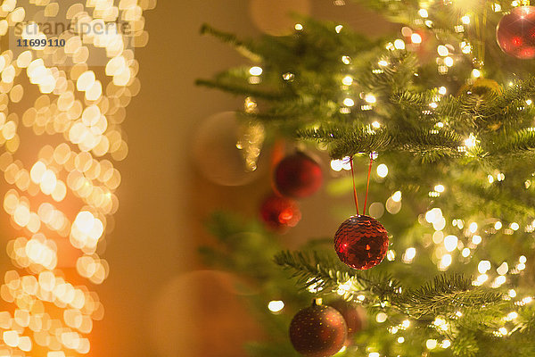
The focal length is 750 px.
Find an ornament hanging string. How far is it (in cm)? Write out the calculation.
Location: (368, 181)
Endpoints: (364, 214), (372, 153)
Size in the image = sqrt((372 - 364)^2 + (214 - 153)^2) = 62 px
True size ≈ 7.0 cm
Distance = focal length * true size / size in the image = 750 * 7.0 / 62 = 84.7 cm
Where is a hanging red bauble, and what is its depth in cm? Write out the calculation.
Location: (361, 242)
Endpoints: (344, 220), (378, 263)
Size in the image = sqrt((378 - 344)^2 + (263 - 220)^2) = 55 px
True size ≈ 6.0 cm
Distance = focal length * true size / size in the image = 750 * 6.0 / 55 = 81.8 cm
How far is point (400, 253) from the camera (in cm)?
106.9
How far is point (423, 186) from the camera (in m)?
0.976
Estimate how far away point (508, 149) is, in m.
0.798
